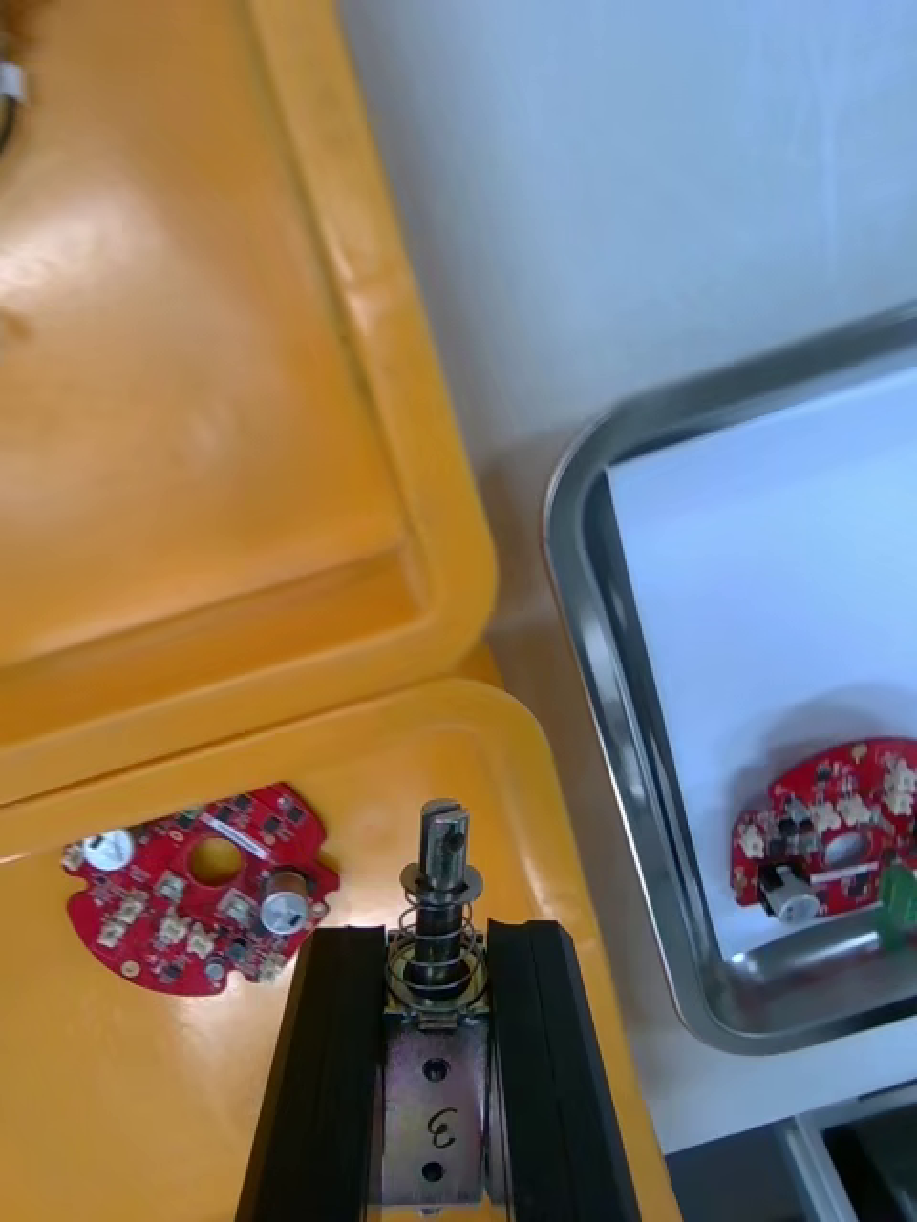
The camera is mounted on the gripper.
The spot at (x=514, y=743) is 6.7 cm above the work surface.
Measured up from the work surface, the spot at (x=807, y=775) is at 1.7 cm.
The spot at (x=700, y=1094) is 0.0 cm above the work surface.
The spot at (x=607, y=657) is 2.7 cm above the work surface.
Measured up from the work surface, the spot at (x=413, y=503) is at 6.7 cm.
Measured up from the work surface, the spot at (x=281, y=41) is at 6.7 cm.
